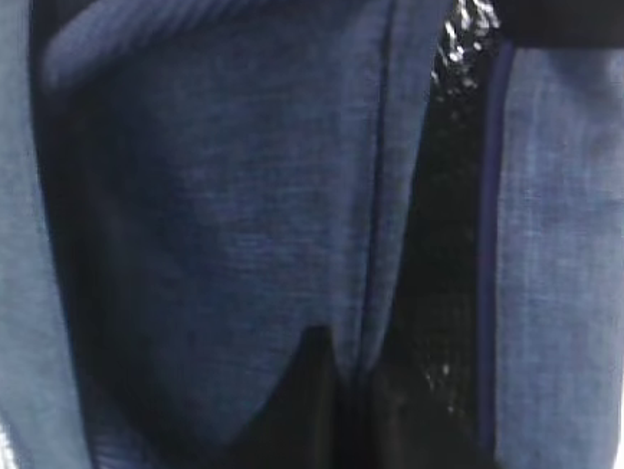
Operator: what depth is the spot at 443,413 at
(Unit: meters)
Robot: Approximately 0.090 m.
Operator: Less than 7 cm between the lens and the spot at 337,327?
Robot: No
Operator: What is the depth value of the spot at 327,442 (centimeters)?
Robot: The depth is 8.6 cm.
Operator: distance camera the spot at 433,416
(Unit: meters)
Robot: 0.089 m or so.
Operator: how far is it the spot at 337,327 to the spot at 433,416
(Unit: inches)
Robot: Just about 1.0 in.
